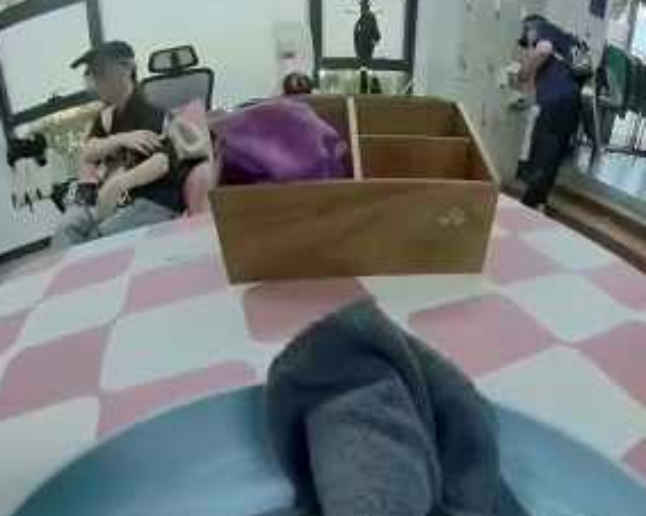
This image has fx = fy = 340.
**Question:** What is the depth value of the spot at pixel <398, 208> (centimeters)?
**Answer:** 23.1

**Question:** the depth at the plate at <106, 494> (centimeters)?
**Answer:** 9.8

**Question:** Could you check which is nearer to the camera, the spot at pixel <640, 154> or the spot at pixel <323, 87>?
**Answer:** spot at pixel <323, 87>

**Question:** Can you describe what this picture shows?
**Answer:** A dark grey cloth rests on something blue on a pink and white checked tabletop, with a wooden box holding a purple cloth behind it and two people in the background.

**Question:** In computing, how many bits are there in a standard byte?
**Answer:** Eight bits

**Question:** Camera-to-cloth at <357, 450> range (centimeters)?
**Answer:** 7.6

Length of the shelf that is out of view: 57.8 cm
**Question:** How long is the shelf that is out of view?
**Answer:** The shelf that is out of view is 57.8 cm long.

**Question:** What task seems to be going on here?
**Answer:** It looks like cloths are being moved between a blue surface and a wooden box, perhaps to tidy them up.

